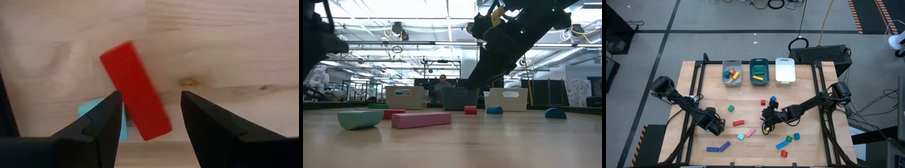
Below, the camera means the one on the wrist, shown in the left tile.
is it lined up with the red bar at (134, 90) within 1.1 inches or not
=> yes
What's the remaining forward stroke to the red bar at (134, 90)?
=> 1.0 inches
